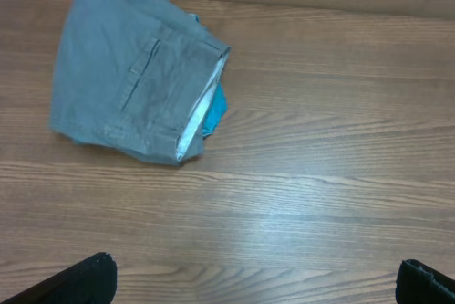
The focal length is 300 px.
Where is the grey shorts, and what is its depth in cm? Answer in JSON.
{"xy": [142, 58], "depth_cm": 46.8}
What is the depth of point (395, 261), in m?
0.508
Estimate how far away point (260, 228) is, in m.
0.508
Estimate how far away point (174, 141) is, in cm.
44.9
